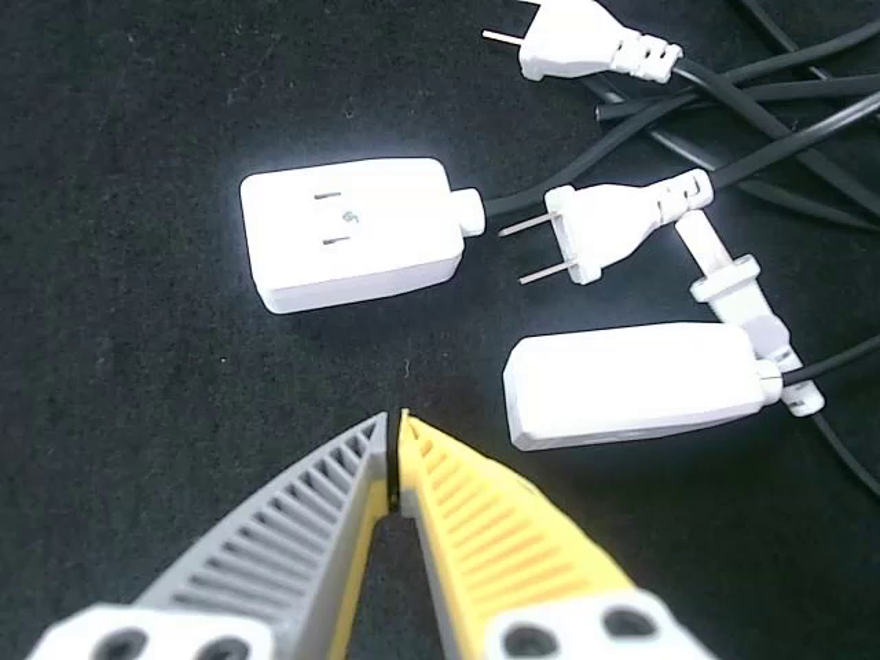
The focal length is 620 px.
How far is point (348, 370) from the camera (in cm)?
15.6
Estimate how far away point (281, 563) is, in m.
0.09
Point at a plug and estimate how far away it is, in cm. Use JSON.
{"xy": [575, 40], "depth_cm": 16.3}
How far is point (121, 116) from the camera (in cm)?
17.7
